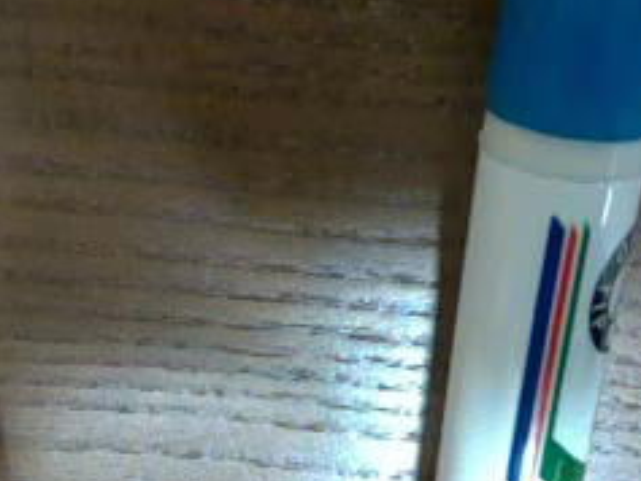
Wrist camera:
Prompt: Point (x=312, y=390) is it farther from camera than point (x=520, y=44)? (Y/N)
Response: Y

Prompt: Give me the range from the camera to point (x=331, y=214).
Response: 9.1 cm

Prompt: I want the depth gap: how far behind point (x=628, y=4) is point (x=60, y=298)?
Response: 3.0 cm

